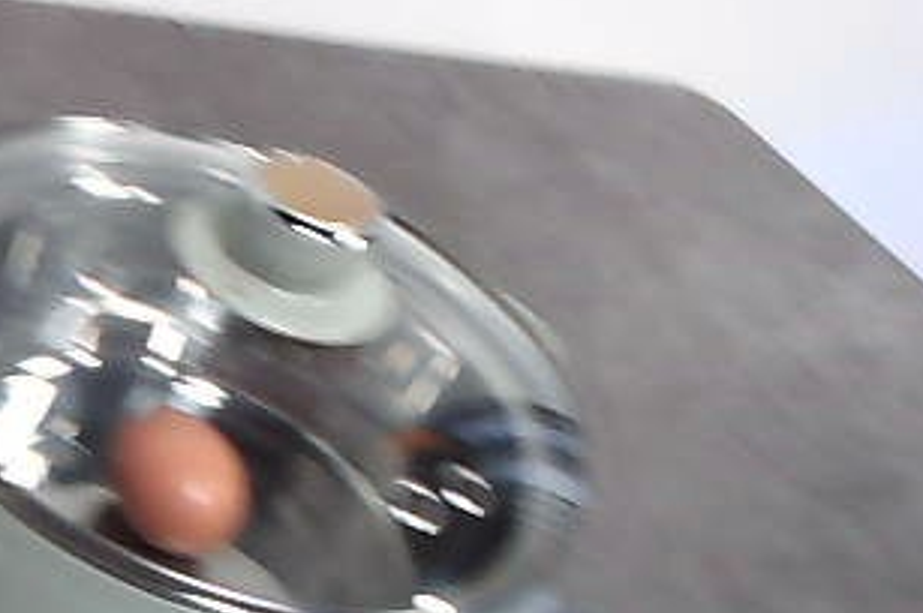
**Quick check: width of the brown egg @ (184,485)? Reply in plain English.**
The brown egg @ (184,485) is roughly 4.4cm across.

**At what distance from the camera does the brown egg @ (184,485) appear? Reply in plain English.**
Along the camera's viewing axis, the brown egg @ (184,485) is 45.2cm out.

